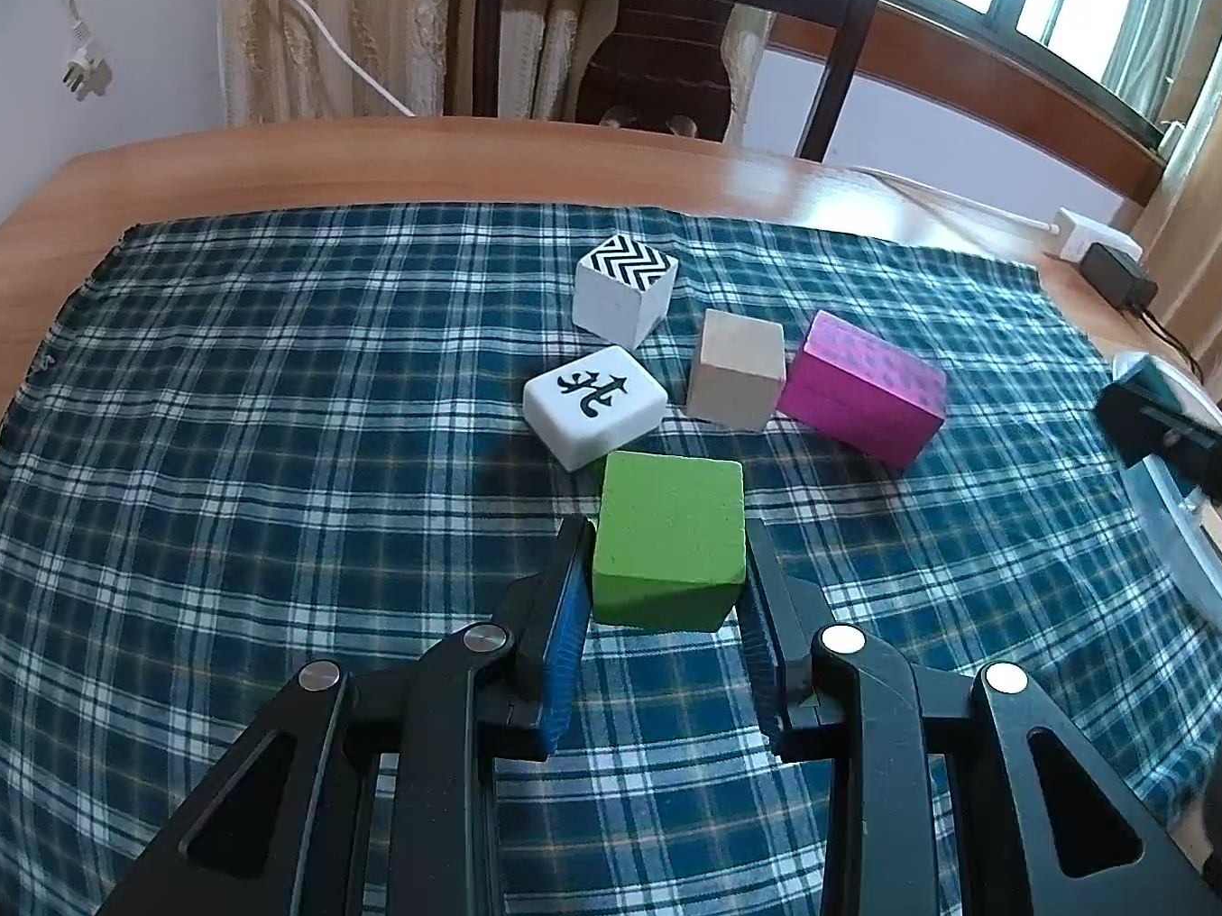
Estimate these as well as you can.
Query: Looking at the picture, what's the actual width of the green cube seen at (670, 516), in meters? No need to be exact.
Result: 0.03 meters
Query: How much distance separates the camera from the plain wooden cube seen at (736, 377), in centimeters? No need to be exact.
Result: 18 centimeters
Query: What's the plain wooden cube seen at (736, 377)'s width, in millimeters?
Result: 31 millimeters
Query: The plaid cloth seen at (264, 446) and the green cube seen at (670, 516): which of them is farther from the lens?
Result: the plaid cloth
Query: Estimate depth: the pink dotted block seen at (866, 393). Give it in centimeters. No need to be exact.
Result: 19 centimeters
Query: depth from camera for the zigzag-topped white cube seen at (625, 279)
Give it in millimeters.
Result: 203 millimeters
